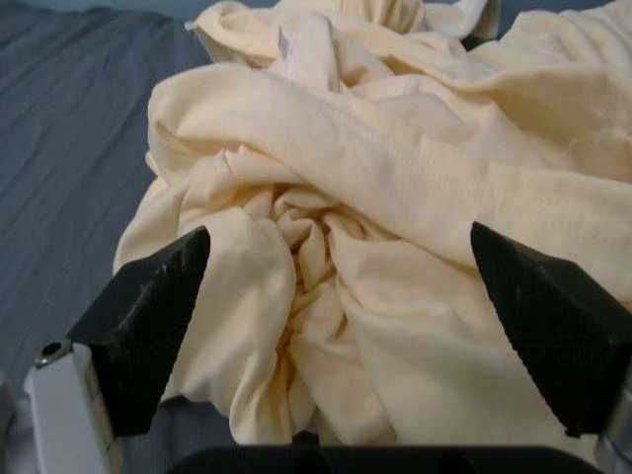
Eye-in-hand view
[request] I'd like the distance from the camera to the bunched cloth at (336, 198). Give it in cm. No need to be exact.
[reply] 16
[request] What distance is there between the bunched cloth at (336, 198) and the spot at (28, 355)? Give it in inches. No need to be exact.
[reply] 12
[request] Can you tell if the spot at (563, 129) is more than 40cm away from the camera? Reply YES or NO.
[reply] NO.
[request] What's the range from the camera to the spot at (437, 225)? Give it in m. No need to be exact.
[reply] 0.15
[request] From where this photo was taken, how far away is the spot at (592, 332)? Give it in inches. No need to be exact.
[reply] 3
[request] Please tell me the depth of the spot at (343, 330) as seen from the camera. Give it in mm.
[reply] 158
